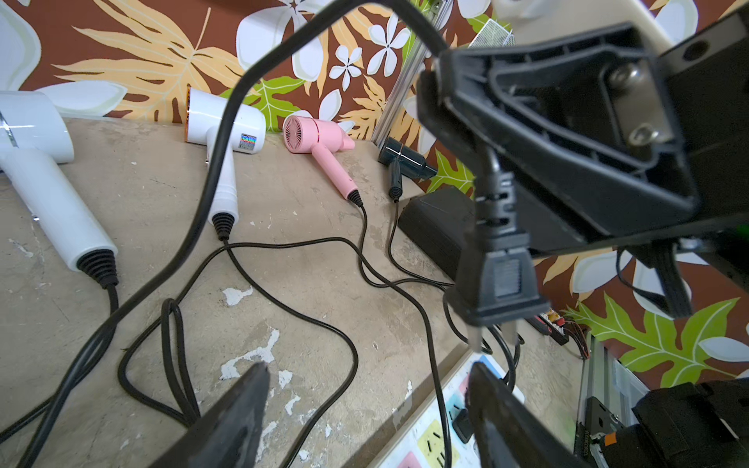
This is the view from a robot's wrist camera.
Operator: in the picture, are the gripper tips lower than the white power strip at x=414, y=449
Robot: Nope.
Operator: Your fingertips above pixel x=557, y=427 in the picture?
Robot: Yep.
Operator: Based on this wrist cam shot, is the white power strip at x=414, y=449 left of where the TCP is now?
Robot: nope
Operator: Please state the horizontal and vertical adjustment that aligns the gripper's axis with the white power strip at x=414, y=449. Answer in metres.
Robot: Shift 0.04 metres right and 0.18 metres down.
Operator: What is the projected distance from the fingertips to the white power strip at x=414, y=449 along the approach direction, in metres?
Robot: 0.06 metres along the approach axis.
